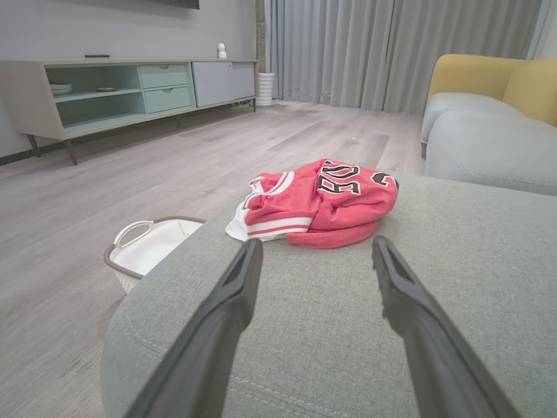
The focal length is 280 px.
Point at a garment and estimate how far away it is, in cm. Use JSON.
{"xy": [319, 204], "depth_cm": 32.7}
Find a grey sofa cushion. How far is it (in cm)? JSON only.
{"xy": [507, 151], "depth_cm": 77.4}
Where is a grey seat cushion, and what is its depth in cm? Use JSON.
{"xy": [556, 289], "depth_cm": 26.7}
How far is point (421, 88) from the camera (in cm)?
350.0
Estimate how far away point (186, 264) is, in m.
0.31
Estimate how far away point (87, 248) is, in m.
0.89
